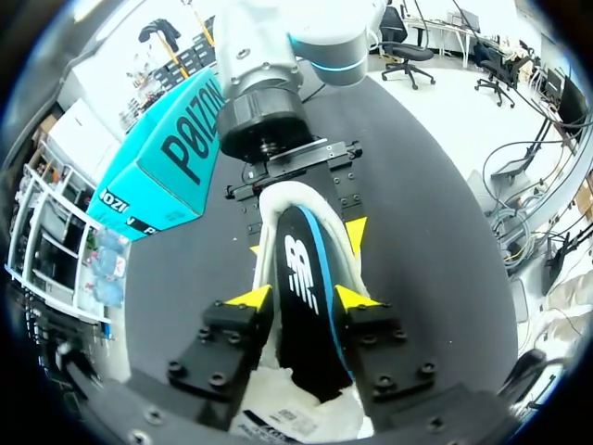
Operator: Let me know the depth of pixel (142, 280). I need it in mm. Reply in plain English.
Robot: Its depth is about 294 mm.
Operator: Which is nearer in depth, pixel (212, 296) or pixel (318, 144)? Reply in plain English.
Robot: That's pixel (318, 144).
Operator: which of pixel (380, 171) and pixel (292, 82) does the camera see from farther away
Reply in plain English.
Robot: Probably pixel (380, 171).
